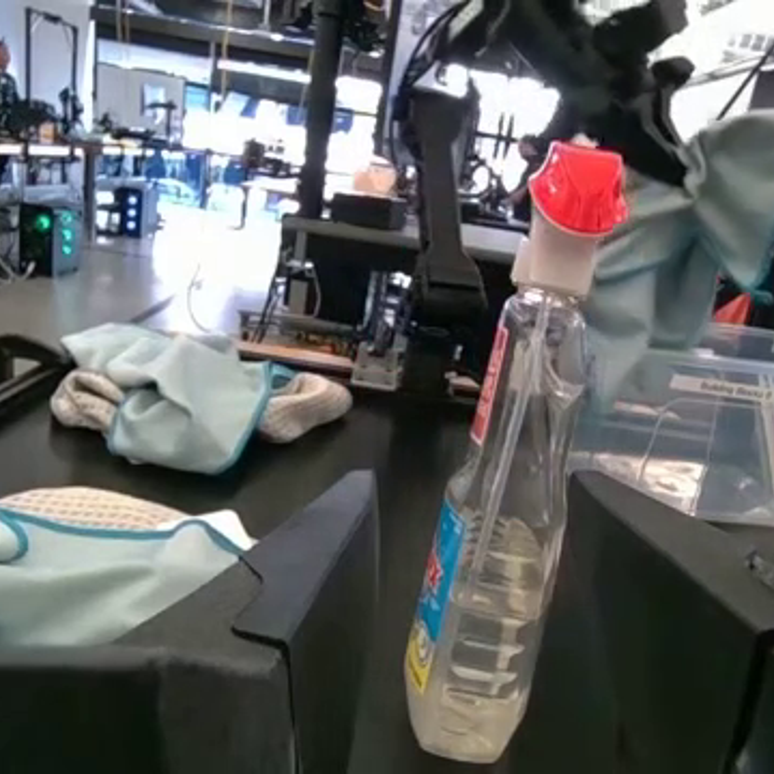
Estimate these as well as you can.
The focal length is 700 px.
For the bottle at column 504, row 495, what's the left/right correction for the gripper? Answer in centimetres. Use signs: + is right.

2.5

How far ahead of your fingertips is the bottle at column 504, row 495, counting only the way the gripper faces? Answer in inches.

5.8

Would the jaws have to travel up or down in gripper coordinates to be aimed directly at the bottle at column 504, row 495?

down

